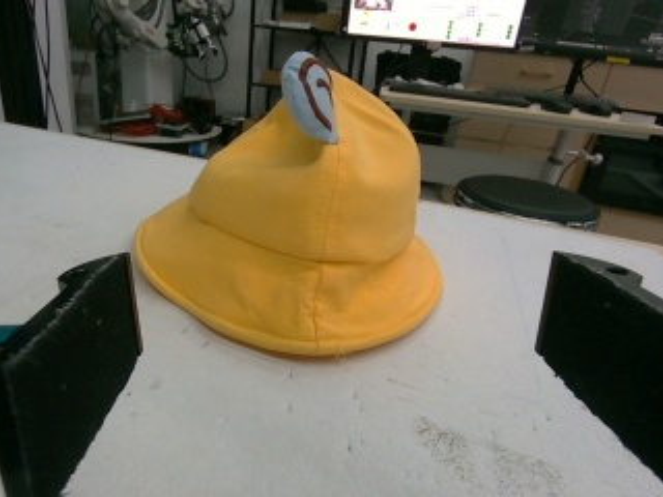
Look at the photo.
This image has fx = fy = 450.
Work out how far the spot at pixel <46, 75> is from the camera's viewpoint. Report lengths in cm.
Around 122 centimetres.
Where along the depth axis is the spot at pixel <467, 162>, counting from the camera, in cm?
Around 183 centimetres.
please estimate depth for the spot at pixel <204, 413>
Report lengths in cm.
Around 17 centimetres.
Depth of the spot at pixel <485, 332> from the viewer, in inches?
Around 10 inches.
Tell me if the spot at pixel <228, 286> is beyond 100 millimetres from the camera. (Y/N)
Y.
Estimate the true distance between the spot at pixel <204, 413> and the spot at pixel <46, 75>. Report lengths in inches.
Around 56 inches.
